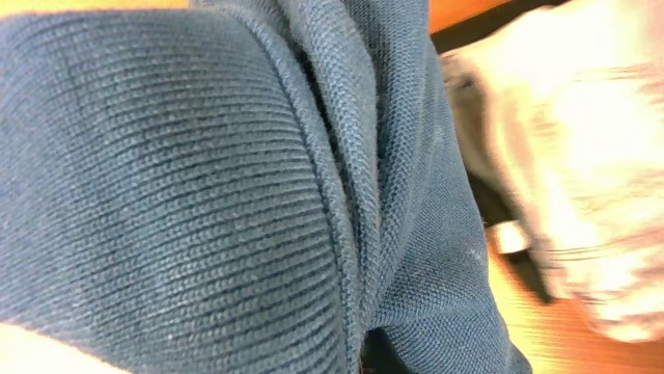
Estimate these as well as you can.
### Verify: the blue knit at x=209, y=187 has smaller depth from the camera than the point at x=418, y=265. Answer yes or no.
yes

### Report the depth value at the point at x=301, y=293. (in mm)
In this image, the depth of the point at x=301, y=293 is roughly 64 millimetres.

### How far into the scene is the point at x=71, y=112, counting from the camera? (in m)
The point at x=71, y=112 sits 0.061 metres from the camera.

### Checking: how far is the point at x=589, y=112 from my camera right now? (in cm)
Along the camera's viewing axis, the point at x=589, y=112 is 30.4 centimetres out.

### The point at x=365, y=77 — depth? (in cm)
From the lens, the point at x=365, y=77 is about 8.4 centimetres away.

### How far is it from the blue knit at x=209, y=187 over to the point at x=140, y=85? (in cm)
From the blue knit at x=209, y=187 to the point at x=140, y=85 it is 2.3 centimetres.

